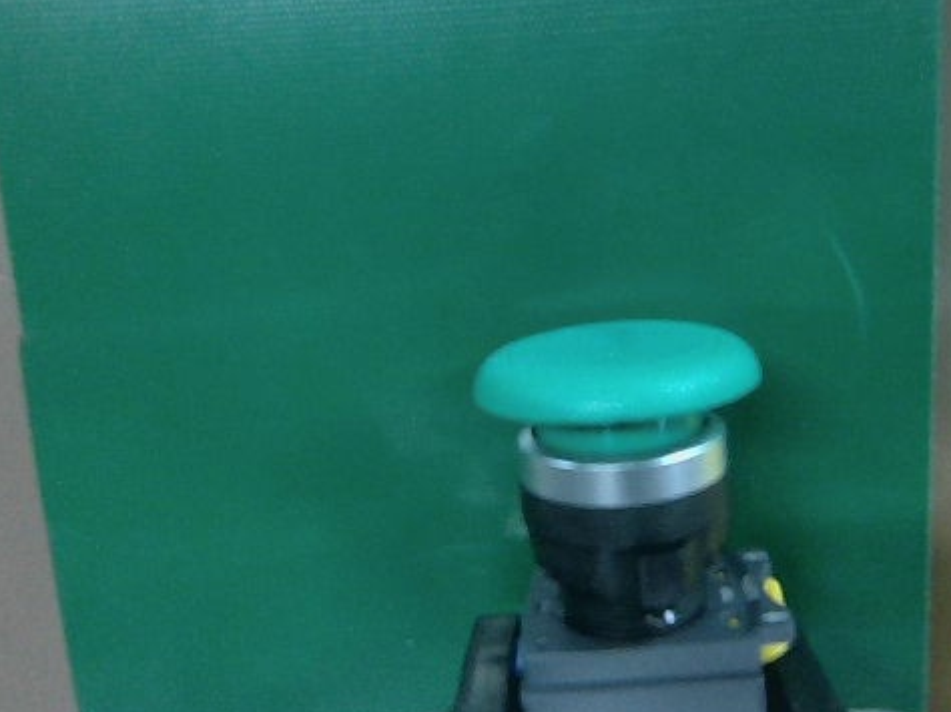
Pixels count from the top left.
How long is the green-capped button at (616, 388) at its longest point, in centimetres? Approximately 4 centimetres.
